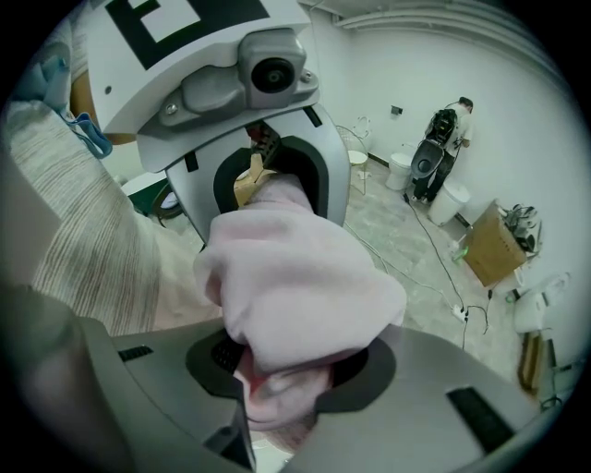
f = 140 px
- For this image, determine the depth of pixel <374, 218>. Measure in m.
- Approx. 1.404 m
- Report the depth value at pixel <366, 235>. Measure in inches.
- Approx. 50.2 in
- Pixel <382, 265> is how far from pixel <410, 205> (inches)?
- Approx. 46.8 in
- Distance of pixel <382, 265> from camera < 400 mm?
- No
